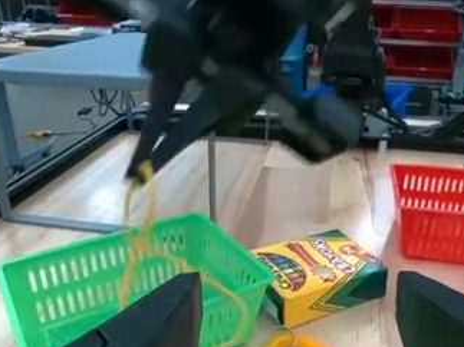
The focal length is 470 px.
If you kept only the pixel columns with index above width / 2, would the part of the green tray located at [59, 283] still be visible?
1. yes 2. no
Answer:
2.
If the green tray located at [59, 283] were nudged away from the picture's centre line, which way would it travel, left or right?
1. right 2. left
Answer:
2.
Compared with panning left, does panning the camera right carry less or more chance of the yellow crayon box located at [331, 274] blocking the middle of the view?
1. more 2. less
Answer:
1.
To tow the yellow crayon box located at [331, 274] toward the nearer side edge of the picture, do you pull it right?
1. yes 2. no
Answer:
1.
